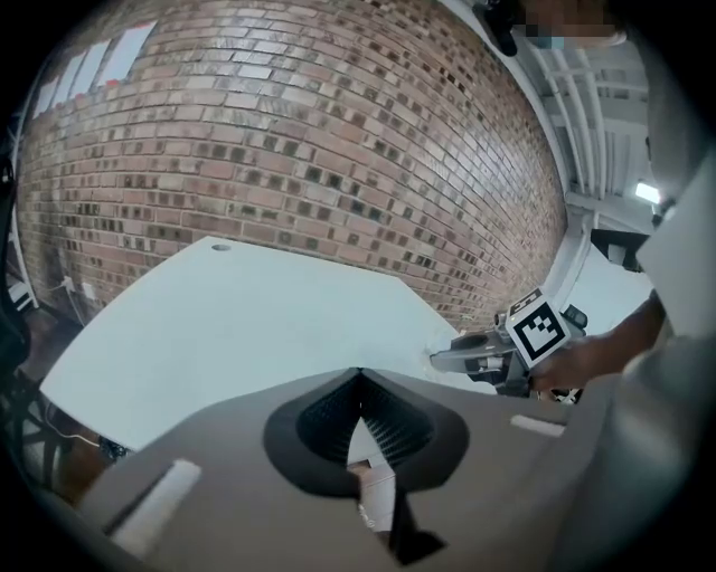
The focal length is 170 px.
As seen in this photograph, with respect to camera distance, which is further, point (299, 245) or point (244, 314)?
point (299, 245)

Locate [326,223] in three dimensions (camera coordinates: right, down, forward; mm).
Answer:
(-114, -226, 597)

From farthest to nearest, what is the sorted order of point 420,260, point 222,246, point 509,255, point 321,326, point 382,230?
point 509,255 > point 420,260 > point 382,230 > point 222,246 > point 321,326

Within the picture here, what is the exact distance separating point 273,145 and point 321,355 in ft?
2.033

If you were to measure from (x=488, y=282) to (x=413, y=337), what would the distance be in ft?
3.907

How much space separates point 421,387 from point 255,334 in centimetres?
24.0

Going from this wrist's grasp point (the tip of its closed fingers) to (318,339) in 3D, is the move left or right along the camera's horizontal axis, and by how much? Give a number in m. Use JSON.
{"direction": "left", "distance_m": 0.073}

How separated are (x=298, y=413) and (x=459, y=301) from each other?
4.245 feet

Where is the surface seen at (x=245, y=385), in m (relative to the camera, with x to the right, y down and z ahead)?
(-0.126, 0.115, 0.153)

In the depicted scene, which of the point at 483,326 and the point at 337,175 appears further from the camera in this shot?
the point at 483,326

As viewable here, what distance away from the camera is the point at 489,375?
0.624ft

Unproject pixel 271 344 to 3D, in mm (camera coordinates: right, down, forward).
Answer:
(-125, 87, 223)

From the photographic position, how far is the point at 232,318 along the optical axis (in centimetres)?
23.0

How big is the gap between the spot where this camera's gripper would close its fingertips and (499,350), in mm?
195

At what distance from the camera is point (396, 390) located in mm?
75

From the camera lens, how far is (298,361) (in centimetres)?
21.6

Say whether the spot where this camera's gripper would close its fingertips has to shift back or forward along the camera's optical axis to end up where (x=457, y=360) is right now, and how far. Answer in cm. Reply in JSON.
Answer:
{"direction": "forward", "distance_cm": 9.8}

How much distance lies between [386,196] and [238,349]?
0.666 meters

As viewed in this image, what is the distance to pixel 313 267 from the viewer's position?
0.545 meters

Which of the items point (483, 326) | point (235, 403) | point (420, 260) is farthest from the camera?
point (483, 326)

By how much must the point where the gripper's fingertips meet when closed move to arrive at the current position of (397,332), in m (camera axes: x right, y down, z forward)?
(0.086, 0.057, 0.266)

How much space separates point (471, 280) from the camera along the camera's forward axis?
3.431 ft

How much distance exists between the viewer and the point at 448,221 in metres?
0.759

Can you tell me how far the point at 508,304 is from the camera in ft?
4.994

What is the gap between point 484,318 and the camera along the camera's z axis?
4.658 feet

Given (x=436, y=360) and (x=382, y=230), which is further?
(x=382, y=230)

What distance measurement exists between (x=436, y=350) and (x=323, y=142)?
2.175ft
